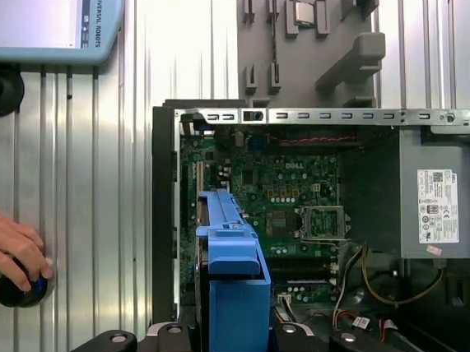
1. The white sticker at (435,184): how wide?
It's about 1.6 inches across.
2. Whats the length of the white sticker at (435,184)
It's 3.0 inches long.
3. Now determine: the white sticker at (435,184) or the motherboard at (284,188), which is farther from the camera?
The motherboard is further away.
